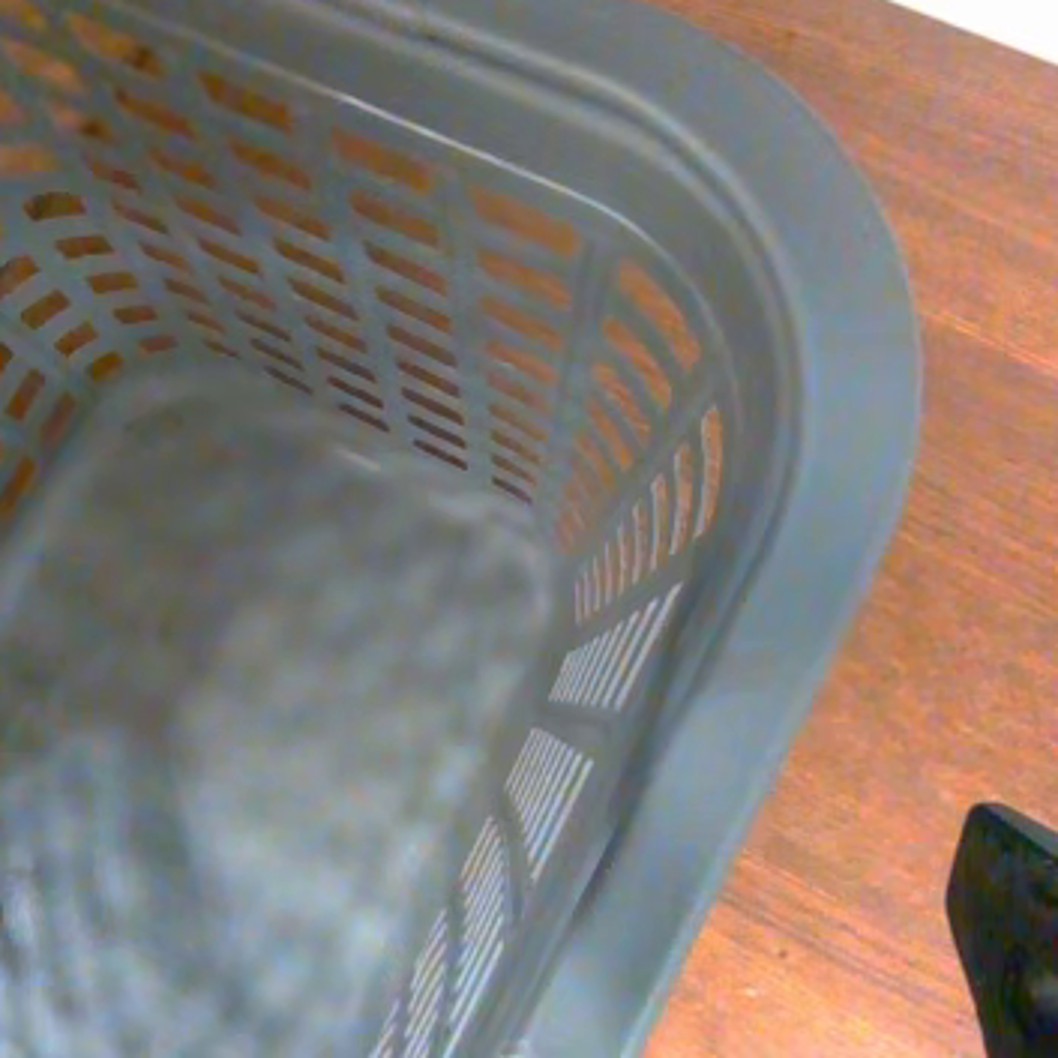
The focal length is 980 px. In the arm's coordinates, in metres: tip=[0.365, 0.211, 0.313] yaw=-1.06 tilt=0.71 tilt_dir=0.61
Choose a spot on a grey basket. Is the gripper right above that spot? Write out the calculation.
Grey basket: pixel (837, 313)
Going straight down, the gripper lands at: (544, 790)
Gap right in the picture: about 0.050 m
Gap up in the picture: about 0.075 m
Picture right, in the arm's axes = (cos(yaw), sin(yaw)) = (cos(-1.06), sin(-1.06)) = (0.489, -0.872)
Picture up, in the arm's axes = (-sin(yaw), cos(yaw)) = (0.872, 0.489)
Move = gap right * picture right + gap up * picture up = 0.050 * (0.489, -0.872) + 0.075 * (0.872, 0.489) = (0.090, -0.007) m
Goal = tip + move = (0.365, 0.211) + (0.090, -0.007) = (0.455, 0.204) m
Distance to move = sqrt(0.090^2 + (-0.007)^2) = 0.090 m
Lined up (within 0.02 m)? 0.090 >= 0.02, so no
